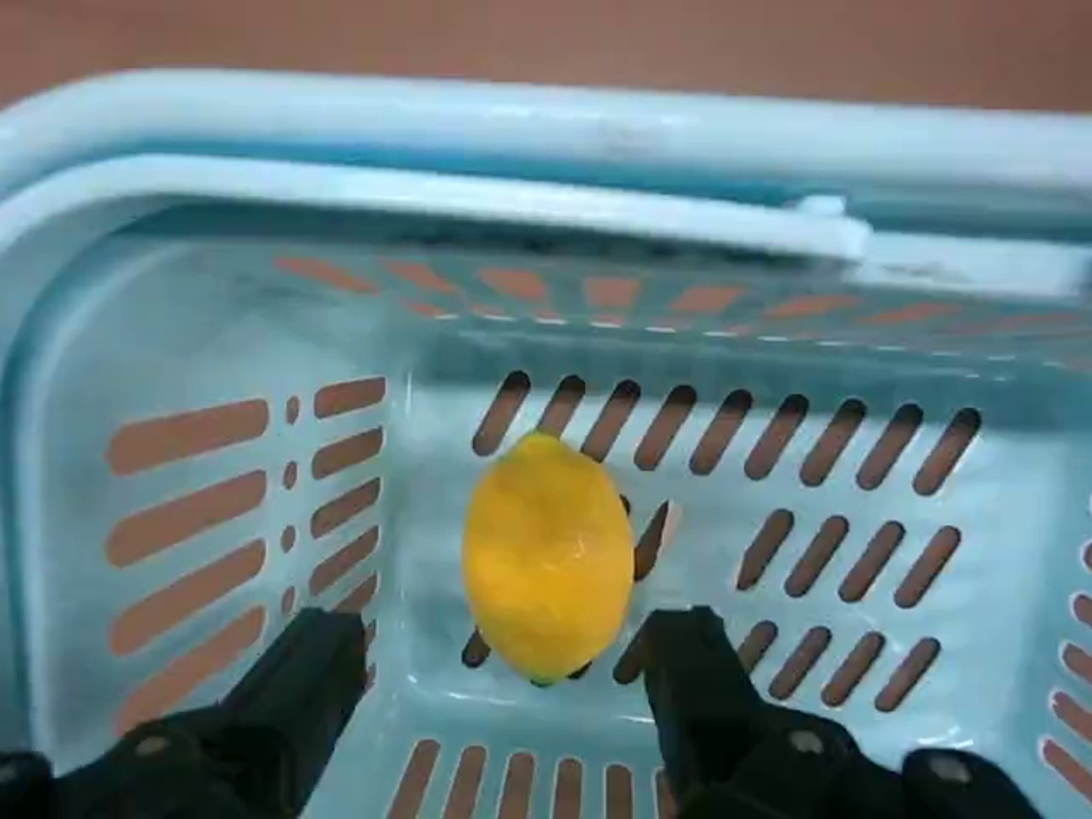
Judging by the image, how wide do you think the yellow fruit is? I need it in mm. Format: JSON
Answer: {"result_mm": 58}
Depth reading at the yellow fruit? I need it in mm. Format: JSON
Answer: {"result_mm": 213}
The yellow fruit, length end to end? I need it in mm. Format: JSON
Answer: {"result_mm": 85}
